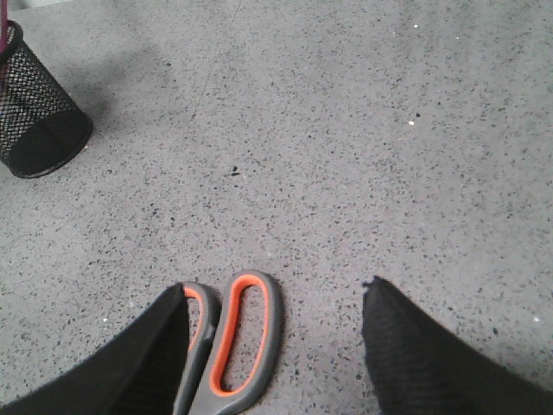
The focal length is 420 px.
Is the point at (x=308, y=271) farther from the camera than the point at (x=188, y=122), or is it the other way around? Tell me briefly.
Answer: The point at (x=188, y=122) is further away.
What's the camera depth reading for the point at (x=159, y=161), in cm? Roughly is fine. Tell me briefly.
Answer: It's roughly 34 centimetres from the lens.
Compute the depth of the point at (x=296, y=205) in camera coordinates. I need it in cm. Roughly is fine. Tell me briefly.
Answer: The camera is 28 centimetres from the point at (x=296, y=205).
From where the camera is, is the point at (x=368, y=325) the more distant one compared to the point at (x=403, y=360)?
Answer: Yes.
What's the distance to the point at (x=75, y=51) from the camera position, in cm? Roughly is fine. Tell me briefly.
Answer: Estimated at 49 centimetres.
